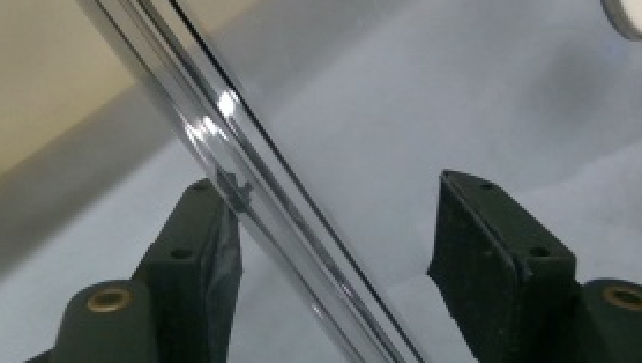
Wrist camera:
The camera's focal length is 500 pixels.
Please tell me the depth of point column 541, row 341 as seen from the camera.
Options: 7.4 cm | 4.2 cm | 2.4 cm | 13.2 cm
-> 7.4 cm
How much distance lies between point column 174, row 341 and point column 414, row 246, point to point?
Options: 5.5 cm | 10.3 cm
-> 10.3 cm
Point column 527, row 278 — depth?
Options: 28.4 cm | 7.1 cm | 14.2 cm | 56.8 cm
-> 7.1 cm
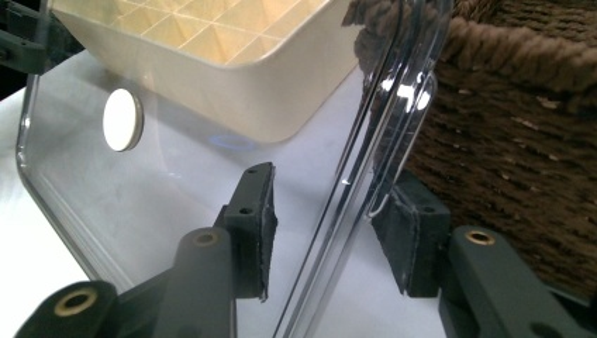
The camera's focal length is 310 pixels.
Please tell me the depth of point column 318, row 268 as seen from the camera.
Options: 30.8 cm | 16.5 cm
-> 16.5 cm
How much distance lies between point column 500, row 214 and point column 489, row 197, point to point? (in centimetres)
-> 1.0 cm
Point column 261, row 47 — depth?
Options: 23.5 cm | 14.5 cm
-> 23.5 cm
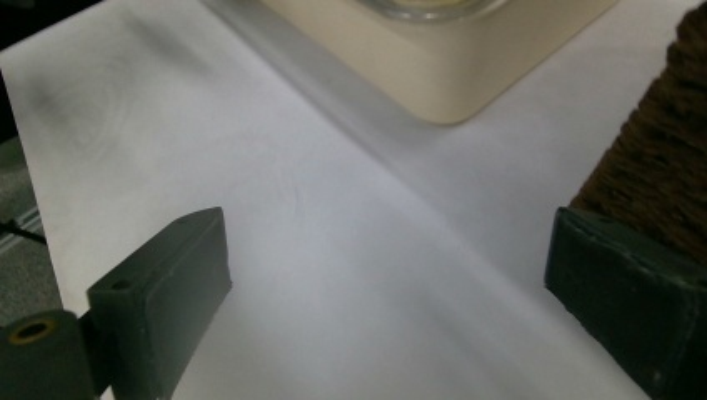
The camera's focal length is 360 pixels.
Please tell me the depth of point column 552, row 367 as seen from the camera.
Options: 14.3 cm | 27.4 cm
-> 14.3 cm
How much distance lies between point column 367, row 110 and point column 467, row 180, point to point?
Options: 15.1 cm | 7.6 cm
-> 7.6 cm
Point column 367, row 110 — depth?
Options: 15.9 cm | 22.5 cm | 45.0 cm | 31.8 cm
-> 22.5 cm
